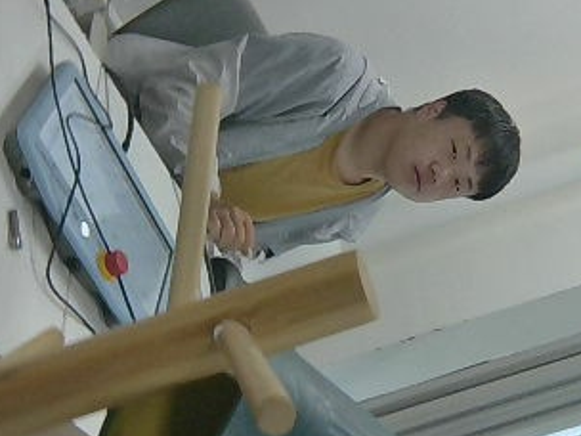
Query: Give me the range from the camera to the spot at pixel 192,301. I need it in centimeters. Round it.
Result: 31 cm
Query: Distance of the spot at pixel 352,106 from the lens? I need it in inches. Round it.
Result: 66 in
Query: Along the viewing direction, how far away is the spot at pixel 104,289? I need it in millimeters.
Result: 994 mm
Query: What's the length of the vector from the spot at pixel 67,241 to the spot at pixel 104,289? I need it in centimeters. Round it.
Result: 6 cm
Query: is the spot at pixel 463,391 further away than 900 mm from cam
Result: no
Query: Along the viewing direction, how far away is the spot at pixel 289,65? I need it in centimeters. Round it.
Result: 162 cm
